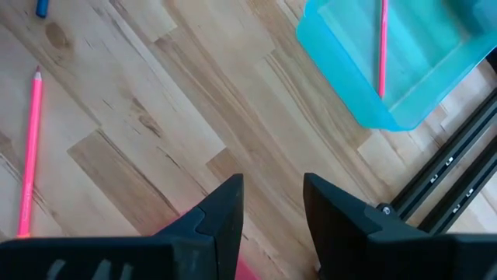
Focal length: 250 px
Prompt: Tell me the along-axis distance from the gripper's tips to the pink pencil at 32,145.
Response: 13 centimeters from the fingertips.

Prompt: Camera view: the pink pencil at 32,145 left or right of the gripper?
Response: Left, no doubt.

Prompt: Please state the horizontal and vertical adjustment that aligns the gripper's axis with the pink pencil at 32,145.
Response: Move 23 centimeters to the left and 4 centimeters down.

